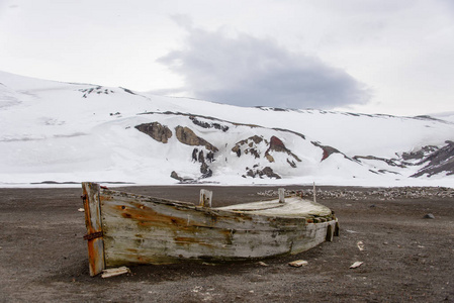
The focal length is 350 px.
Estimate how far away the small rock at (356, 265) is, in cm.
751.4
